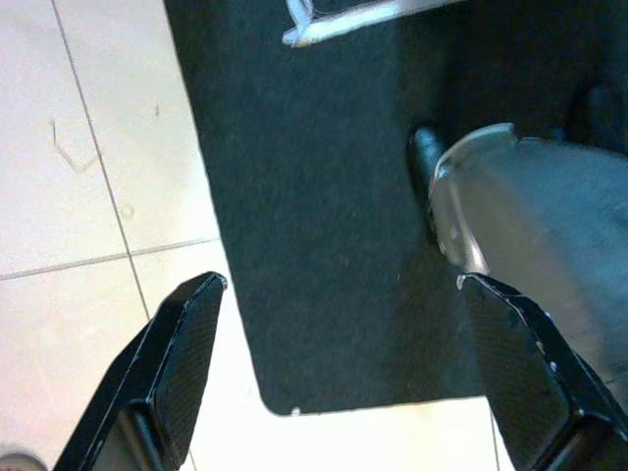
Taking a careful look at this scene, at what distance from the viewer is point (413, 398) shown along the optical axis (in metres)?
0.734

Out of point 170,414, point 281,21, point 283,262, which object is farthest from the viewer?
point 283,262

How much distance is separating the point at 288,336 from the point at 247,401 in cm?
17.7

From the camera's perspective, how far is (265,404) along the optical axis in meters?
0.795

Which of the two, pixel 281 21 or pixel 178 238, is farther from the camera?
pixel 178 238

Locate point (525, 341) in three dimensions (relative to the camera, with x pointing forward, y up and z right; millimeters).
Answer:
(79, -21, 41)

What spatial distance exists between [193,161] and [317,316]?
34.8 centimetres

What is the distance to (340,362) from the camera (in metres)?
0.736

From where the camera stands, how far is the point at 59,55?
69.8cm

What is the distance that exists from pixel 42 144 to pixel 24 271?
0.273 meters

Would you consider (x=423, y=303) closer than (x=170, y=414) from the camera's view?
No

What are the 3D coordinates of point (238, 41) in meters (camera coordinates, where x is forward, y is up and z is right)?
(0.626, 0.305, -0.122)

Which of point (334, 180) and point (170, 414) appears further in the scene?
point (334, 180)

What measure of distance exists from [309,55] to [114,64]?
1.118 feet

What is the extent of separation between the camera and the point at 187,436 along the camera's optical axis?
0.082 meters

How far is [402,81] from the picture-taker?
601mm

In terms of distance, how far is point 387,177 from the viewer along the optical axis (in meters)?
0.640

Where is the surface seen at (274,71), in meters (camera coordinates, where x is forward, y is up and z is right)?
(0.626, 0.258, -0.067)

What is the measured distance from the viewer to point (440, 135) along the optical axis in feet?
1.994

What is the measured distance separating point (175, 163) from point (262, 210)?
175mm

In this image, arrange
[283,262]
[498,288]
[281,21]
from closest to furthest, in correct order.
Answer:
[498,288]
[281,21]
[283,262]

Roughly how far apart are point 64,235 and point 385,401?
70.0 centimetres

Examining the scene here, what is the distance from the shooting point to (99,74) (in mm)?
690
